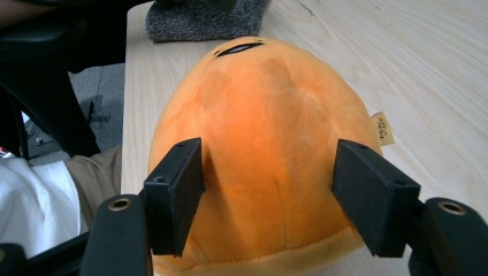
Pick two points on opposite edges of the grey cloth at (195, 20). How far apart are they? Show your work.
Actual size ~ 15.5 cm
Edges: (146, 22), (261, 18)
Apparent size = sqrt((261 - 146)**2 + (22 - 18)**2) = 115 px
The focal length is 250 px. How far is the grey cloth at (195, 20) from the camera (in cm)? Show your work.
Distance from the camera = focal length * actual size / apparent size = 250 * 15.5 / 115 = 33.7 cm
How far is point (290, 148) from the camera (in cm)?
9.1
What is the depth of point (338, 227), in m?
0.094
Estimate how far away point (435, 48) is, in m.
0.266
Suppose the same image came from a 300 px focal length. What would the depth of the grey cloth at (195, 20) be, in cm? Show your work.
Distance from the camera = focal length * actual size / apparent size = 300 * 15.5 / 115 = 40.4 cm
